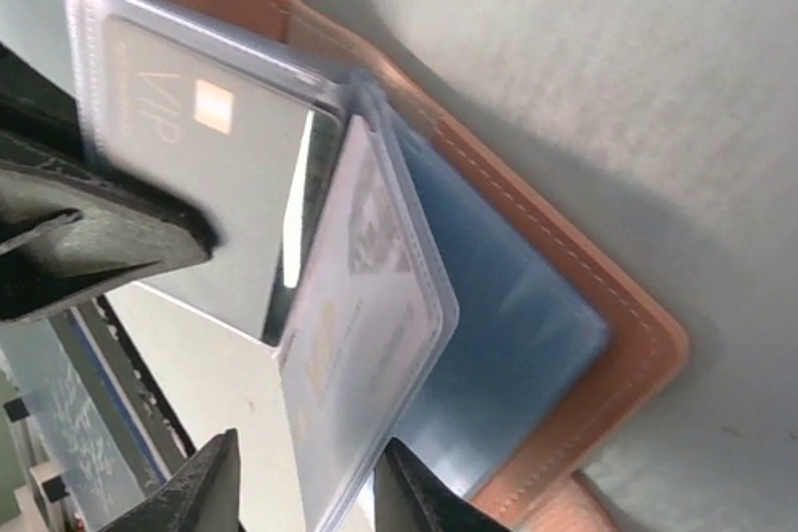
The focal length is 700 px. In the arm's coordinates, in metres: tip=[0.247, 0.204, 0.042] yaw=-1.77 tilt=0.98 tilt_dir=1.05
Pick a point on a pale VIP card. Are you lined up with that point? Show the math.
Pale VIP card: pixel (365, 320)
Spot straight below the gripper: (332, 433)
Offset right in the picture ≈ 0.005 m
Offset up in the picture ≈ 0.031 m
Picture right, in the arm's axes = (cos(yaw), sin(yaw)) = (cos(-1.77), sin(-1.77)) = (-0.198, -0.980)
Picture up, in the arm's axes = (-sin(yaw), cos(yaw)) = (0.980, -0.198)
Move = offset right * picture right + offset up * picture up = 0.005 * (-0.198, -0.980) + 0.031 * (0.980, -0.198) = (0.029, -0.011) m
Goal = tip + move = (0.247, 0.204) + (0.029, -0.011) = (0.276, 0.193) m
Length of the move = sqrt(0.029^2 + (-0.011)^2) = 0.031 m
Lined up (within 0.02 m)? 0.031 >= 0.02, so no
